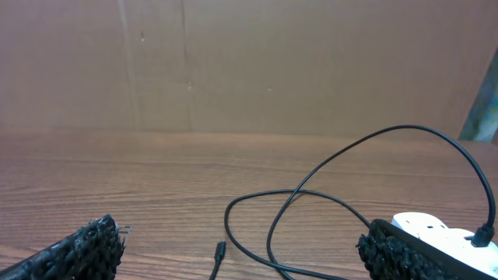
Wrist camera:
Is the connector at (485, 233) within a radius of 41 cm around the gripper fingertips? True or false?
True

